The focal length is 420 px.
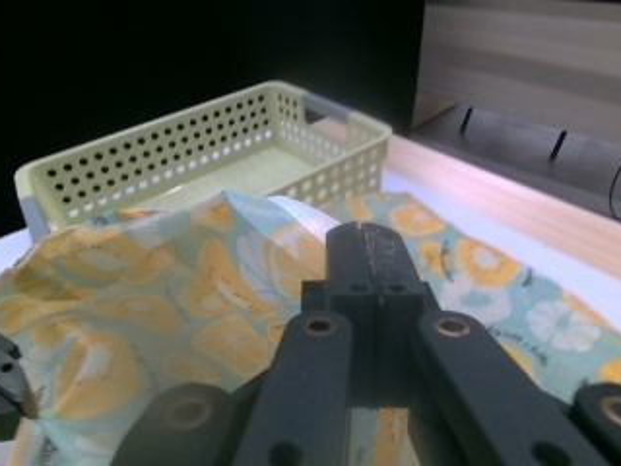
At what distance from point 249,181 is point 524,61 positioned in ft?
4.113

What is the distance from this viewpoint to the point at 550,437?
48mm

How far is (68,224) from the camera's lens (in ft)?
1.409

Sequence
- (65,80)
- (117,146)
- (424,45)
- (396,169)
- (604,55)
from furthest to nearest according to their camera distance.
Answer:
1. (424,45)
2. (604,55)
3. (65,80)
4. (396,169)
5. (117,146)

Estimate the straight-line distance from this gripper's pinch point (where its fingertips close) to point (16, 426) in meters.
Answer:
0.099

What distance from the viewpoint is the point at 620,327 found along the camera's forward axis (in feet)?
0.904

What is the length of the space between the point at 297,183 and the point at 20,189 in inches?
9.42

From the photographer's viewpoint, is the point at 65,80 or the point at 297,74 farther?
the point at 297,74

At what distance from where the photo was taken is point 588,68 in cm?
121.2

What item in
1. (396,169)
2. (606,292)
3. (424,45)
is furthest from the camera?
(424,45)

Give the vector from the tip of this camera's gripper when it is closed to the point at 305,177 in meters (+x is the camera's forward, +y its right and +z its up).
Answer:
(0.224, -0.015, 0.053)

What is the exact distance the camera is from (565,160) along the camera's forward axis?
1.623 meters

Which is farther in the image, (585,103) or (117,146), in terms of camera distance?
(585,103)

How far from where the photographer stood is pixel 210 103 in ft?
1.553

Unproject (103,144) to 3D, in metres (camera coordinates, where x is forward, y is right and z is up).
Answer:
(0.423, -0.206, 0.088)

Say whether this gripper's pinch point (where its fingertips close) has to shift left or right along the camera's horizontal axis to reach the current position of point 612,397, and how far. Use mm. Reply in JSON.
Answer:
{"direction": "right", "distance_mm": 29}

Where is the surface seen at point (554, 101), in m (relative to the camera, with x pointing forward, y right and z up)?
(1.337, 0.789, 0.425)

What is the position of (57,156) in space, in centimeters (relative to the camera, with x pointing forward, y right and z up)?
(40.5, -24.1, 7.3)

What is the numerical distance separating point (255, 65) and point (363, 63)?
1.165 feet

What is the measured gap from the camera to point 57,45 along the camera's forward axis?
667 millimetres

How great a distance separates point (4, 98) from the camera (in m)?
0.652

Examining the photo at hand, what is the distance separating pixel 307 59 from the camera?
3.366 feet

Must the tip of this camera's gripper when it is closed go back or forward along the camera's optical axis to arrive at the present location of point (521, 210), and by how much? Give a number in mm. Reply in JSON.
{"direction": "forward", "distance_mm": 310}

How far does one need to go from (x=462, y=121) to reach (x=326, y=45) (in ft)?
3.845

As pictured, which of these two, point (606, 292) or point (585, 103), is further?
point (585, 103)

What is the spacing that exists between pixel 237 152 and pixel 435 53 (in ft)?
4.421

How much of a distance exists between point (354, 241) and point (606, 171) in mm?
1797
